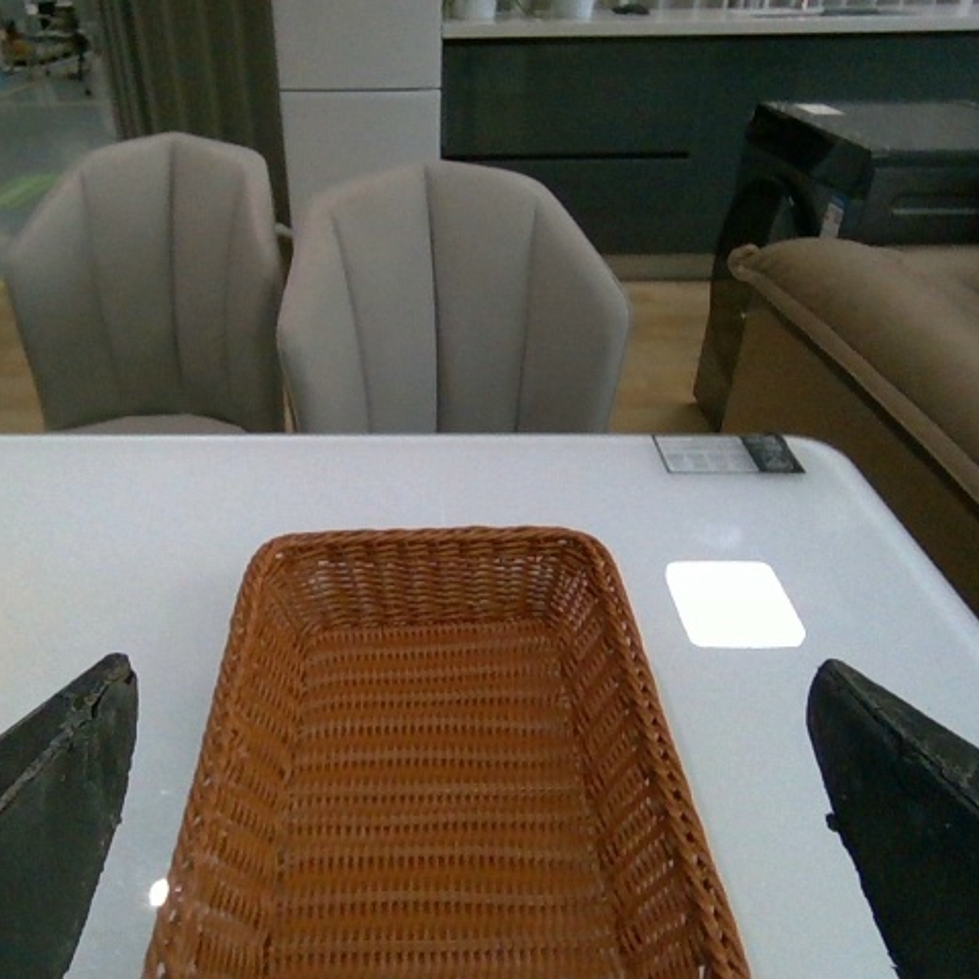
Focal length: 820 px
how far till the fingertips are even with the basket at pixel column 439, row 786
246 millimetres.
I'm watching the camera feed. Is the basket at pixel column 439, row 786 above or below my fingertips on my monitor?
Below.
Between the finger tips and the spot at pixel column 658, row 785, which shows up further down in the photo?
The spot at pixel column 658, row 785.
